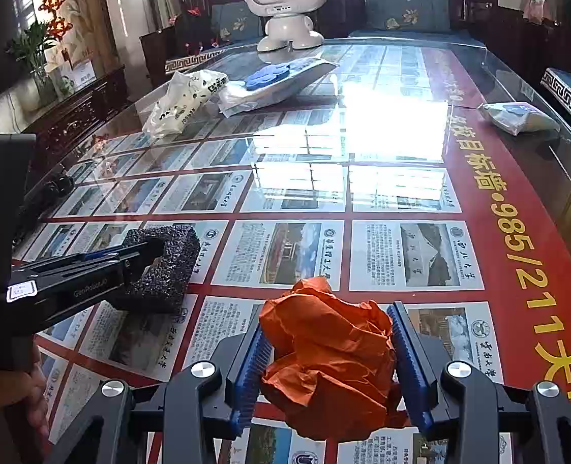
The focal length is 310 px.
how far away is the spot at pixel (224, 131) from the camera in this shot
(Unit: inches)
It's about 17.2 in away.
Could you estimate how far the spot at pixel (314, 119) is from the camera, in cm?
The spot at pixel (314, 119) sits about 41.6 cm away.
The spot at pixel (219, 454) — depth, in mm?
Roughly 141 mm.
